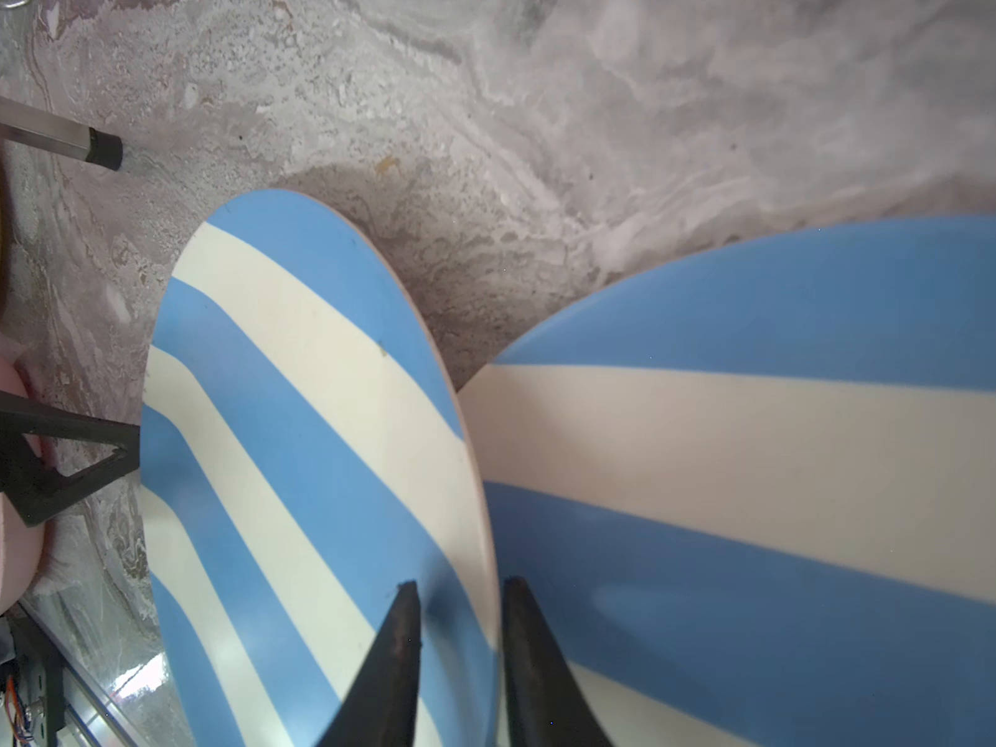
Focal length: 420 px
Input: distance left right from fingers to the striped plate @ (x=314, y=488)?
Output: left 1.8 inches
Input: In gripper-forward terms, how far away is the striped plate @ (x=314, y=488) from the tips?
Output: 1.5 inches
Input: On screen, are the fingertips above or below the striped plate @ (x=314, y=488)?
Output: below
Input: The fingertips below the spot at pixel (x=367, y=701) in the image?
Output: no
